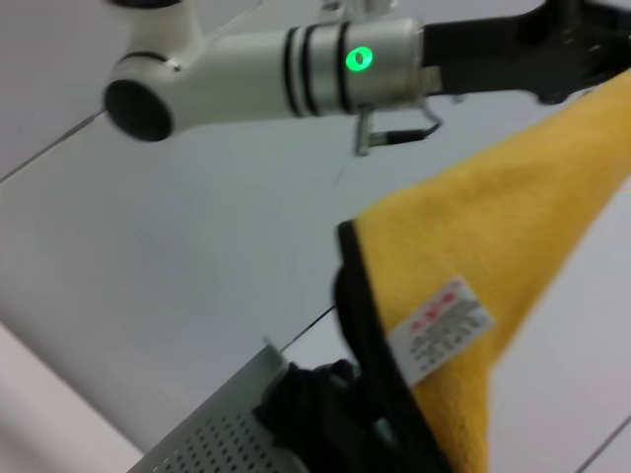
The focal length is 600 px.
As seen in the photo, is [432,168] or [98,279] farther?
[432,168]

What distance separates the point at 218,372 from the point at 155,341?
0.342ft

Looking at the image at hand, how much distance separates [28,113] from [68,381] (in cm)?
31.8

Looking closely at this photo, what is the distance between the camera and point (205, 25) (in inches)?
25.03

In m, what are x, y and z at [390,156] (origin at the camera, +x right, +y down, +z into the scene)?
(0.093, -0.111, 0.805)

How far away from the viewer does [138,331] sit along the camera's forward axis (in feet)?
2.399

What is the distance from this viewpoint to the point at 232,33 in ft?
2.143

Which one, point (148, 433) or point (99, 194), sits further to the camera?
point (148, 433)

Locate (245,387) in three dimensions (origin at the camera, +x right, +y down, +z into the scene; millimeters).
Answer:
(-60, 117, 465)

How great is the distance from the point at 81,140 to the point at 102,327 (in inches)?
8.82

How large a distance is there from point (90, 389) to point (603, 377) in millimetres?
632

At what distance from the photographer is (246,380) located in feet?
1.540

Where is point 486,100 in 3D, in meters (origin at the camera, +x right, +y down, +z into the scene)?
(0.231, -0.194, 0.843)

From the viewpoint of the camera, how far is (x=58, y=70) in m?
0.590

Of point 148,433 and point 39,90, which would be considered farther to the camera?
point 148,433

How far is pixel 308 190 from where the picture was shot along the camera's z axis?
767mm

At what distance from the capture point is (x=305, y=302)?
829mm

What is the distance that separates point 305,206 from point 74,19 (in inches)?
13.23

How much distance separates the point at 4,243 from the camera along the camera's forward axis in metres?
0.627

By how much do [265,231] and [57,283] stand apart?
247 millimetres

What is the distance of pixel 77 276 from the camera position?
26.52 inches
